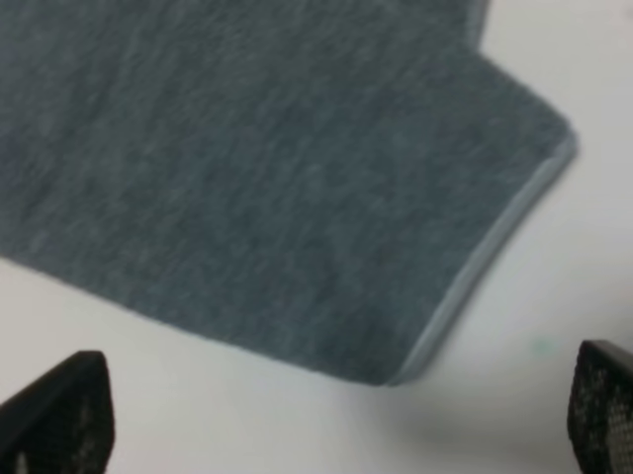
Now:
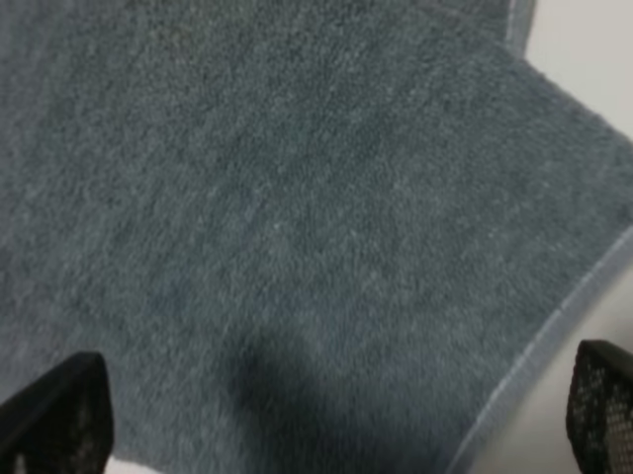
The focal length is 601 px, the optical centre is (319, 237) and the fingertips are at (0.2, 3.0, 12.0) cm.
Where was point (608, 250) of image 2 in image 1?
[533, 175]
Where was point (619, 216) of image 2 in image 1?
[540, 152]
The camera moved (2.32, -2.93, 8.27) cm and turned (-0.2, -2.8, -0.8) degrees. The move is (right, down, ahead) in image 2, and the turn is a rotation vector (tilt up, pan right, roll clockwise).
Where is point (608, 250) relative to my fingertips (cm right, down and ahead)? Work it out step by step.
In image 1: (533, 175)
Lens distortion: small
Without the rotation = (533, 175) rotated by (0.2, 2.8, 0.8) degrees = (568, 175)
Shift in y = 175 − 250 = -75 px
Pixels from centre = 175 − 237 = -62 px
Depth = (focal length × move down − pixels from centre × move ahead) / shift = (601 × (-2.93) − (-62) × 8.27) / (-75) = (-1760.93 − (-512.74)) / (-75) = -1248.19 / (-75) = 16.6 cm
Right of the camera = (x − centre x) × depth / focal length = (608 − 319) × 16.6 / 601 = 8.0 cm
Down from the camera = (y − centre y) × depth / focal length = (250 − 237) × 16.6 / 601 = 0.4 cm
From the fingertips = (right, down, depth) − fingertips = (8.0, 0.4, 16.6) − (0.2, 3.0, 12.0) = (7.8, -2.6, 4.6) cm
Is that point where the fingertips would close? no
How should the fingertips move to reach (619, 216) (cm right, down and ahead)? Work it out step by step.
In image 1: (540, 152)
Lens distortion: small
Without the rotation = (540, 152) rotated by (0.2, 2.8, 0.8) degrees = (575, 152)
Shift in y = 152 − 216 = -64 px
Pixels from centre = 152 − 237 = -85 px
Depth = (focal length × move down − pixels from centre × move ahead) / shift = (601 × (-2.93) − (-85) × 8.27) / (-64) = (-1760.93 − (-702.95)) / (-64) = -1057.98 / (-64) = 16.5 cm
Right of the camera = (x − centre x) × depth / focal length = (619 − 319) × 16.5 / 601 = 8.2 cm
Down from the camera = (y − centre y) × depth / focal length = (216 − 237) × 16.5 / 601 = -0.6 cm
From the fingertips = (right, down, depth) − fingertips = (8.2, -0.6, 16.5) − (0.2, 3.0, 12.0) = (8.0, -3.6, 4.5) cm
Is that point where the fingertips would close? no
